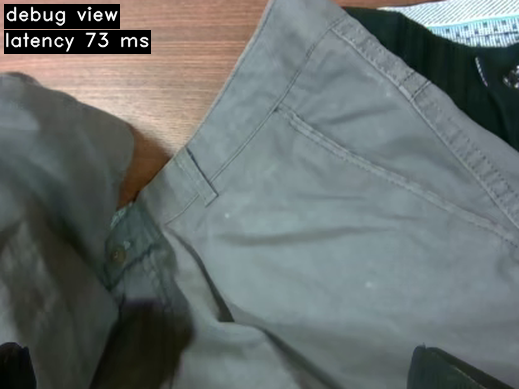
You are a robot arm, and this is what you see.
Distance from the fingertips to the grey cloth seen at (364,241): 16.8 centimetres.
